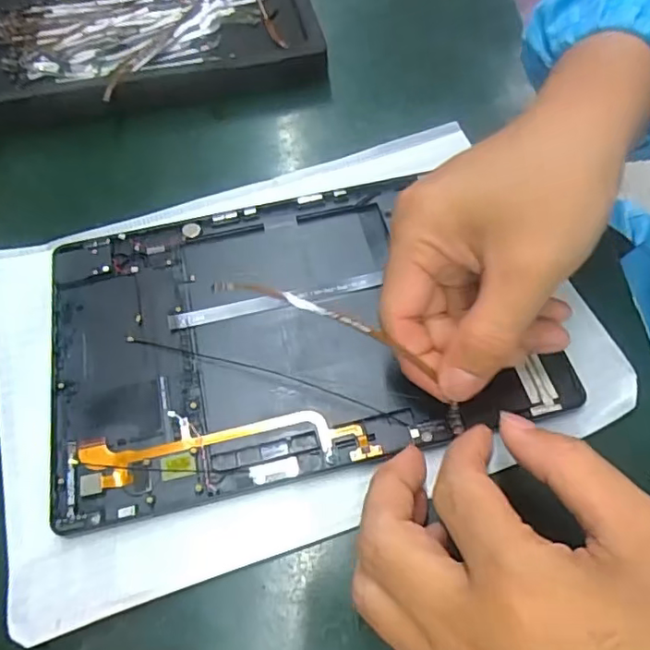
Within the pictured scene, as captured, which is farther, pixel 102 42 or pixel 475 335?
pixel 102 42

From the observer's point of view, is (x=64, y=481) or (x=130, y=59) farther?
(x=130, y=59)

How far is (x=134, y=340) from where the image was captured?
281 millimetres

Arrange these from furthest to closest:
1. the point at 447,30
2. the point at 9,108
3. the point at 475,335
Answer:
the point at 447,30
the point at 9,108
the point at 475,335

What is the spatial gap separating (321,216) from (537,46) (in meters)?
0.134

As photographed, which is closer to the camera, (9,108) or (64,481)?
(64,481)

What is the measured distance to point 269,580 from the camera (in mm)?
226

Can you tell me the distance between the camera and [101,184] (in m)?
0.349

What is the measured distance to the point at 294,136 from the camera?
1.168 feet

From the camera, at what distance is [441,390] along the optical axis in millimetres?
235

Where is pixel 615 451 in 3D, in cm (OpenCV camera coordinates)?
(12.7, 5.5, 25.0)

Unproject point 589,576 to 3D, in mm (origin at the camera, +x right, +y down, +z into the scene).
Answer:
(73, 69, 157)

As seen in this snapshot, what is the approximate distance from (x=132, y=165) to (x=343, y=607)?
27.8 cm

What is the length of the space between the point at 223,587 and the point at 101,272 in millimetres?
171

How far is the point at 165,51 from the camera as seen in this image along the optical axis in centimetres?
37.9

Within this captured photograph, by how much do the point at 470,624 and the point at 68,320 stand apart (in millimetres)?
230

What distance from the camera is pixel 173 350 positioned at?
10.91 inches

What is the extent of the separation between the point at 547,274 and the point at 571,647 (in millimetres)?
122

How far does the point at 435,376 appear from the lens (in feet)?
0.770

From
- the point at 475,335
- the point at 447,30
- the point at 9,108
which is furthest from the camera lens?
the point at 447,30

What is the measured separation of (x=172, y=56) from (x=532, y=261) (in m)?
0.288

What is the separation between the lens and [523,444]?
0.678ft

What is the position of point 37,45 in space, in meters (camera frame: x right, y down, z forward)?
(-0.189, -0.184, 0.376)
